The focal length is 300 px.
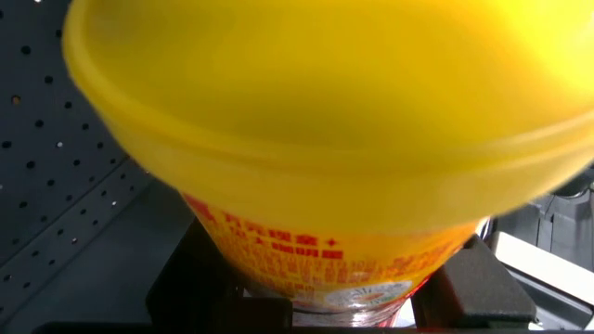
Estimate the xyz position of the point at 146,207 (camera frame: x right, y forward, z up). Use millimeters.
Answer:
(-171, 347, -40)

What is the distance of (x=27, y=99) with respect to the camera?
8.82 inches

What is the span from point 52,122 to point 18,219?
8.9 centimetres

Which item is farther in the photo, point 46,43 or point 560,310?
point 560,310

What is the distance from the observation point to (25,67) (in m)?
0.215

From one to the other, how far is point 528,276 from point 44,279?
582 millimetres

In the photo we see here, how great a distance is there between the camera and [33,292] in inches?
11.49

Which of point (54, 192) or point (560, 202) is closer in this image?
point (54, 192)

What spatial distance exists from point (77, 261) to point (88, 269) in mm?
16

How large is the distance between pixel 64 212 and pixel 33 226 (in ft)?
0.081

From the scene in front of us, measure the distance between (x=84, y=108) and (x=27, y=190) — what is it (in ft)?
0.270

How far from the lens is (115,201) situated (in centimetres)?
33.3

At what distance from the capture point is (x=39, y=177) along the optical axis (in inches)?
10.11

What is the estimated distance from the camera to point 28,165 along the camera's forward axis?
24.8 cm

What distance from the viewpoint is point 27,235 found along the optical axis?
26.8 cm

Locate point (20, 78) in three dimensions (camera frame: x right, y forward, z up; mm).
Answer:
(-195, 215, 67)

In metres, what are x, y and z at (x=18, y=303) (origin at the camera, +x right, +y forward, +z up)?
(-0.259, 0.284, -0.123)

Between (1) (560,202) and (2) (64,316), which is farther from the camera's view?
(1) (560,202)

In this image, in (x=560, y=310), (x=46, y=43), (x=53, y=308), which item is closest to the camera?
(x=46, y=43)

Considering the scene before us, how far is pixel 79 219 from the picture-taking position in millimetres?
304

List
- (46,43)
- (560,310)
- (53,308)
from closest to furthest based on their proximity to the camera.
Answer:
(46,43) < (53,308) < (560,310)

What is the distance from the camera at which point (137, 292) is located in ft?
0.958

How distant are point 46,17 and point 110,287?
0.770 feet
